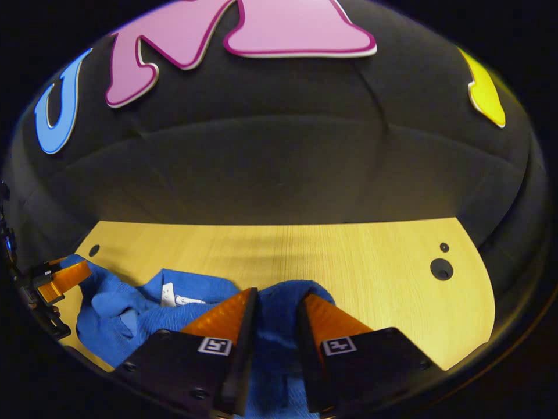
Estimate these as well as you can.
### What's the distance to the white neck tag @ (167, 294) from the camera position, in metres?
0.227

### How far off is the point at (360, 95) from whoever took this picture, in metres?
0.156

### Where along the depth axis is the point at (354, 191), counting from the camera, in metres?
0.279

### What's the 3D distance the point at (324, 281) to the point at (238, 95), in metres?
0.304

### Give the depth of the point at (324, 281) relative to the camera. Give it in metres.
0.253

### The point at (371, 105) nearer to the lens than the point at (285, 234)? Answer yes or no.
yes

